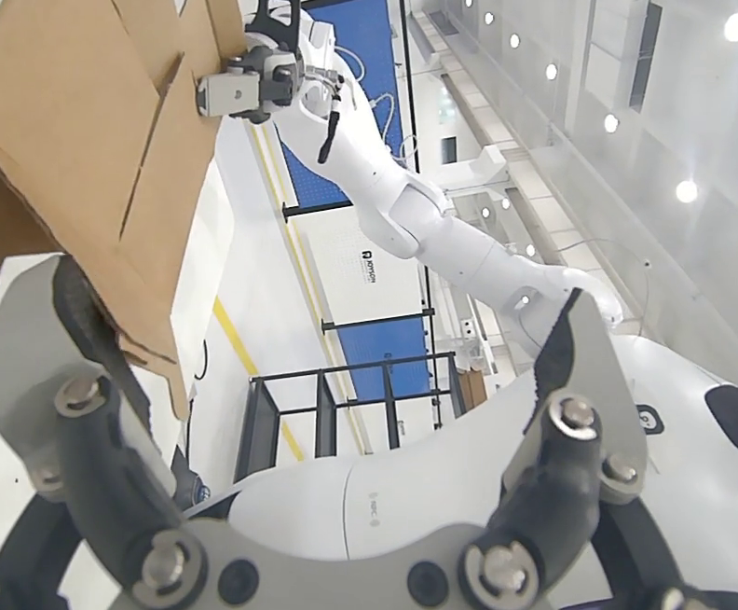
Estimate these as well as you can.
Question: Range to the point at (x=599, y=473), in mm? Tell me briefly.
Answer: The point at (x=599, y=473) lies at roughly 81 mm from the camera.

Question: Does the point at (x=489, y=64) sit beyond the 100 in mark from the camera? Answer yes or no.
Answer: Yes.

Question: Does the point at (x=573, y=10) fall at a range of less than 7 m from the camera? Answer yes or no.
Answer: Yes.

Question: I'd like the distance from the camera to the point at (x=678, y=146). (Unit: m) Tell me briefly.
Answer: In this image, the depth of the point at (x=678, y=146) is roughly 3.923 m.

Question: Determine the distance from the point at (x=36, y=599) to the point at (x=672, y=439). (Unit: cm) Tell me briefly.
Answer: As the crow flies, the point at (x=36, y=599) to the point at (x=672, y=439) is 48.4 cm.

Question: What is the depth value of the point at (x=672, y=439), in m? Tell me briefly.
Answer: The camera sees the point at (x=672, y=439) at a depth of 0.418 m.

